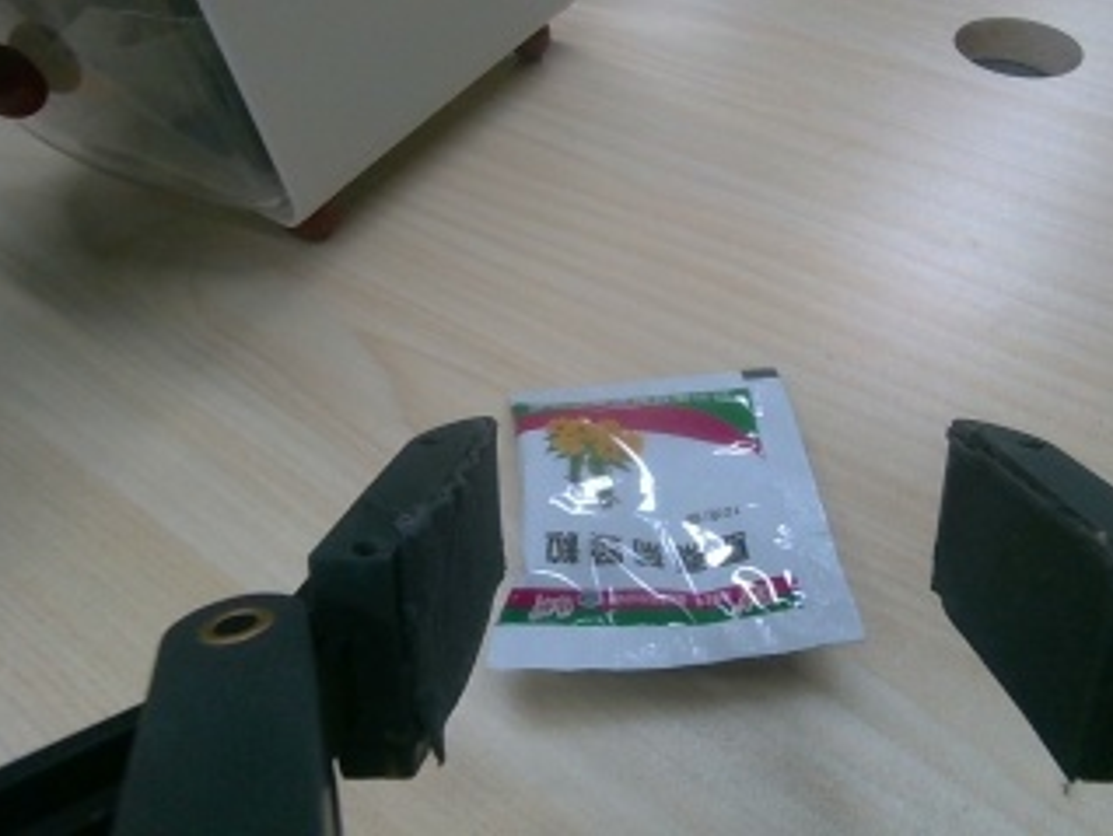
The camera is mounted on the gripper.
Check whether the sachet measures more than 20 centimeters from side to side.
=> no
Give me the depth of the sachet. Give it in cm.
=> 16.3
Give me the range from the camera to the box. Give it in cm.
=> 20.5
